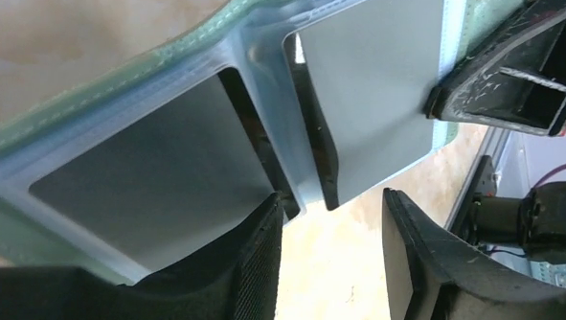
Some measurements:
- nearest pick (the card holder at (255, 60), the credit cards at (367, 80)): the card holder
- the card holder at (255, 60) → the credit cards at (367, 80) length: 1.6 in
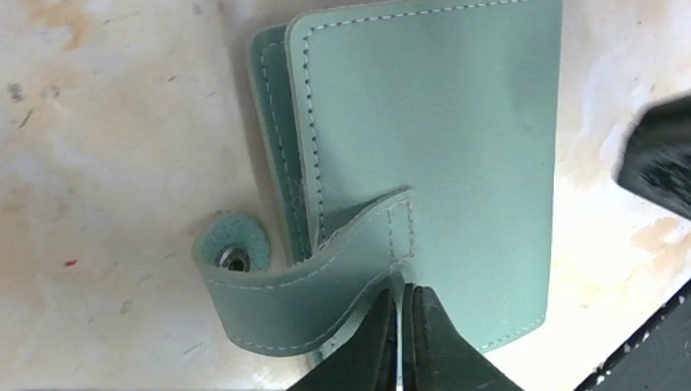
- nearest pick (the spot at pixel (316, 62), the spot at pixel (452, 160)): the spot at pixel (316, 62)
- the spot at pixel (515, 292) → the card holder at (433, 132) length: 2.4 in
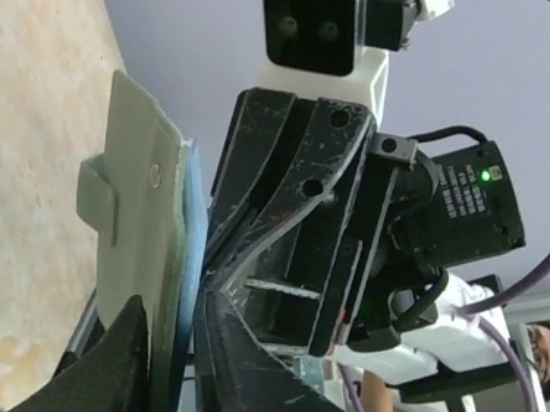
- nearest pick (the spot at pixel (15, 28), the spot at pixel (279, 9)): the spot at pixel (279, 9)
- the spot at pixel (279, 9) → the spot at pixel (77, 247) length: 9.3 in
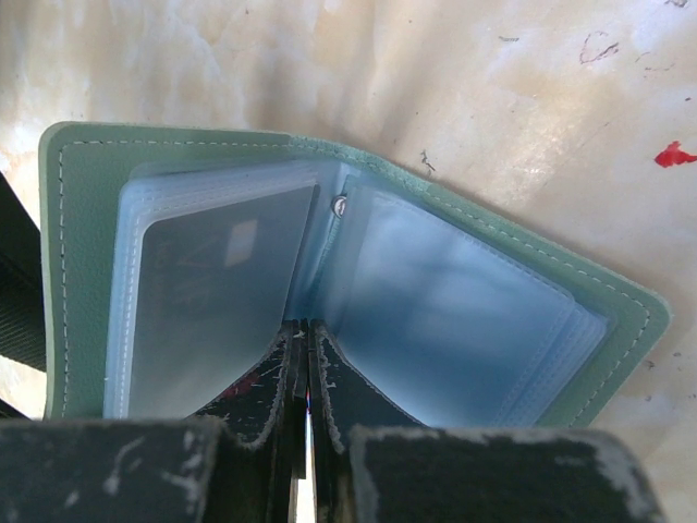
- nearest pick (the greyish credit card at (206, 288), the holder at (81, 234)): the holder
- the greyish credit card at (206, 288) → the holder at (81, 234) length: 1.2 in
